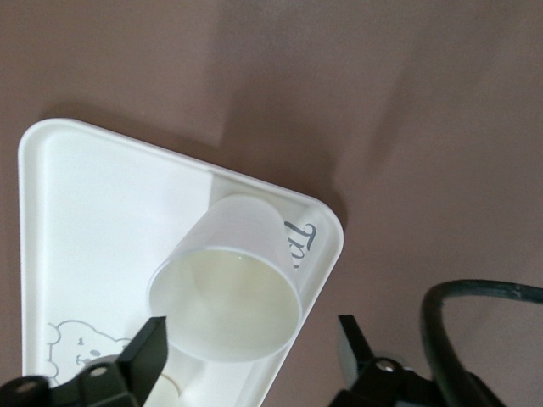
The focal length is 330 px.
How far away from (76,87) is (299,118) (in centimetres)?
13.9

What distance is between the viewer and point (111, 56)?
0.631ft

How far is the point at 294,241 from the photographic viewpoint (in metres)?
0.23

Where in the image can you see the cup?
(227, 284)

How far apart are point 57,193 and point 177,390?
21.8 cm

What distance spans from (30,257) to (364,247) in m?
0.25

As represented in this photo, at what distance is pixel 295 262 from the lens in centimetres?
24.0

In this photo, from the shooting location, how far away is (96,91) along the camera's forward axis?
20.2 cm

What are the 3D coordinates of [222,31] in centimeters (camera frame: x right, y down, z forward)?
(-2.9, -9.8, 18.4)

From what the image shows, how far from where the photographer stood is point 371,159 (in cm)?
21.2

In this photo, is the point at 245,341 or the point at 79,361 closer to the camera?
the point at 245,341

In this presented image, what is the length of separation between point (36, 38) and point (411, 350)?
0.35 metres

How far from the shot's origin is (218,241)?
0.15 m

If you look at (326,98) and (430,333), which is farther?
(326,98)

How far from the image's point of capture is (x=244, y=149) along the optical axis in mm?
213

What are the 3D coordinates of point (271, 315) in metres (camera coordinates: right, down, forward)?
(-0.001, 0.064, 0.190)

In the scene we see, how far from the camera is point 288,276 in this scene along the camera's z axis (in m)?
0.15

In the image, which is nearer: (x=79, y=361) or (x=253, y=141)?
(x=253, y=141)
